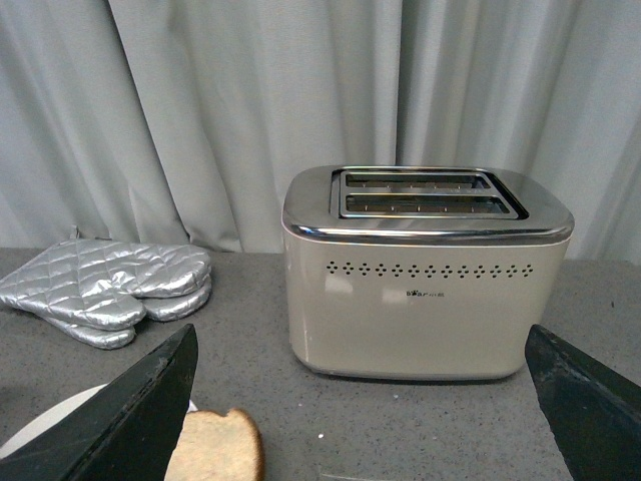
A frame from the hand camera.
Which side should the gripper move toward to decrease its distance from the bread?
left
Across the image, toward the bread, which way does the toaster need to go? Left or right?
left
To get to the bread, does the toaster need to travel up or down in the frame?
down
